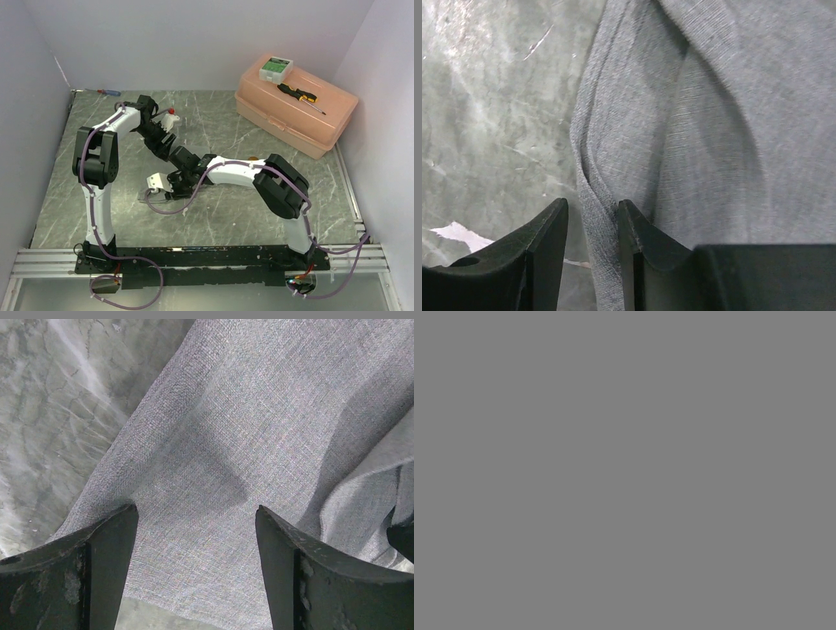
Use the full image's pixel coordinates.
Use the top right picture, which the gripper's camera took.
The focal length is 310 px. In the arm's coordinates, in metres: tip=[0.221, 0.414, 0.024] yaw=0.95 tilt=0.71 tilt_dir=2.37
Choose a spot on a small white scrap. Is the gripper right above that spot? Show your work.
Small white scrap: at (458, 232)
Where the gripper would land: (591, 204)
Offset right in the picture ≈ -0.069 m
Offset up in the picture ≈ -0.016 m
Picture right, in the arm's axes = (cos(yaw), sin(yaw)) = (cos(0.95), sin(0.95)) = (0.582, 0.813)
Picture up, in the arm's axes = (-sin(yaw), cos(yaw)) = (-0.813, 0.582)
Move = offset right × picture right + offset up × picture up = -0.069 × (0.582, 0.813) + (-0.016) × (-0.813, 0.582) = (-0.027, -0.065) m
Target = tip + move = (0.221, 0.414) + (-0.027, -0.065) = (0.194, 0.349) m
Length of the move = √((-0.027)² + (-0.065)²) = 0.070 m
Lined up (within 0.02 m)? 0.070 ≥ 0.02, so no
